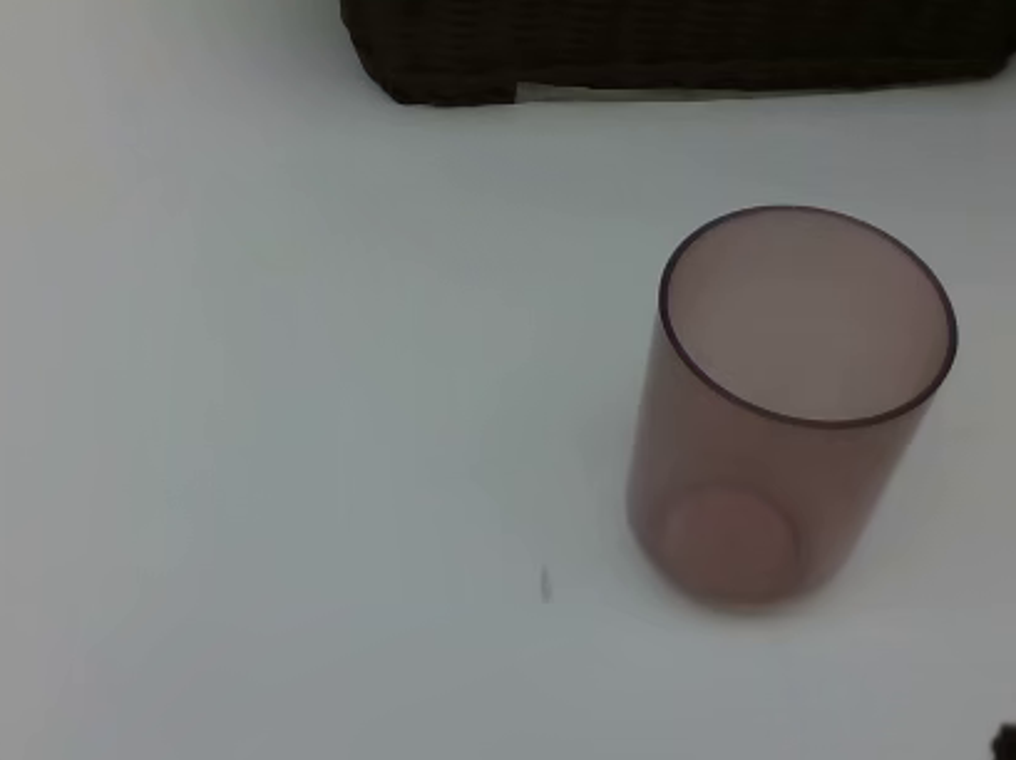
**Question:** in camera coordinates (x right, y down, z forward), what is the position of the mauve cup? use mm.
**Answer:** (93, -22, 388)

